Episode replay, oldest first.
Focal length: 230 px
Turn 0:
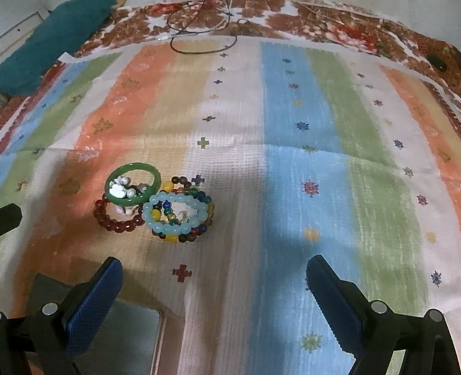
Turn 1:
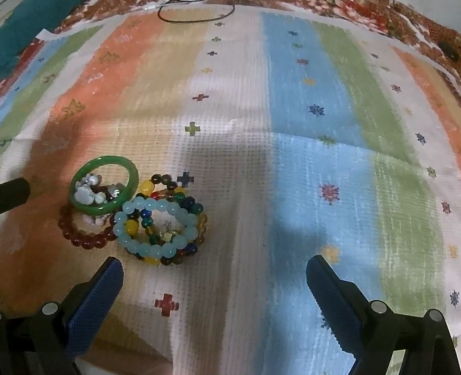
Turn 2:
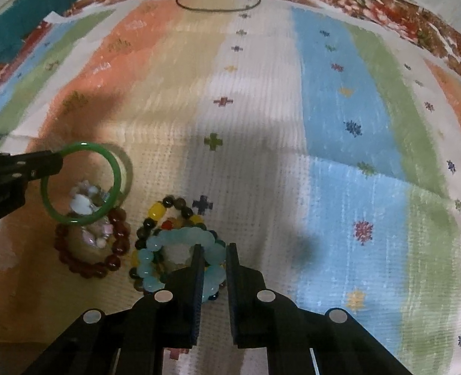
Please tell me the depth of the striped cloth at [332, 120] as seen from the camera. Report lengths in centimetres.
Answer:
~23 centimetres.
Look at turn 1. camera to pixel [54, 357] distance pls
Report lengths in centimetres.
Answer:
~4 centimetres.
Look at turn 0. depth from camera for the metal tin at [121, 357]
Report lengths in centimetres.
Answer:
~12 centimetres.
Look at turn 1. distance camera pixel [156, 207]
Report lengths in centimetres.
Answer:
~20 centimetres.
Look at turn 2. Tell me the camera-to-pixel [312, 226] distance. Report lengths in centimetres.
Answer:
~17 centimetres.
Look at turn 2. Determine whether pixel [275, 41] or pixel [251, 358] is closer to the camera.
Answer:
Pixel [251, 358].
